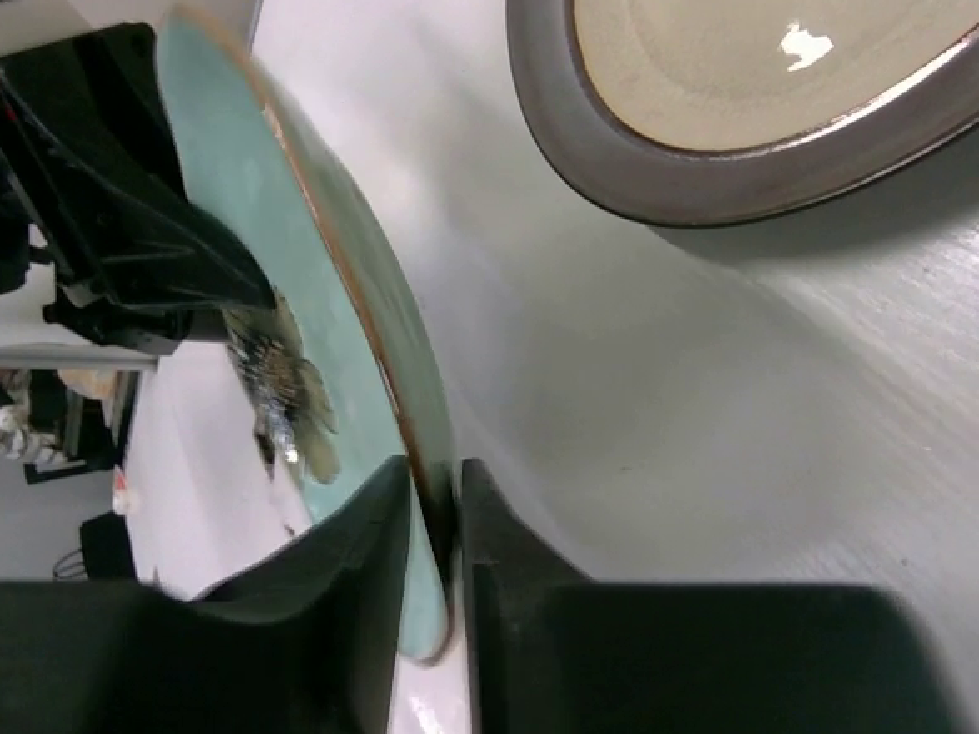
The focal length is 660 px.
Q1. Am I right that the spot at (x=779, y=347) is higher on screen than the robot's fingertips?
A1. yes

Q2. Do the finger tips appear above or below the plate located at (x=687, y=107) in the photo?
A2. below

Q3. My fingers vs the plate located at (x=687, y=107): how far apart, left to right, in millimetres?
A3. right 85 millimetres

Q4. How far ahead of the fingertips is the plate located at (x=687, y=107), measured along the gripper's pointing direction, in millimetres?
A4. 140 millimetres

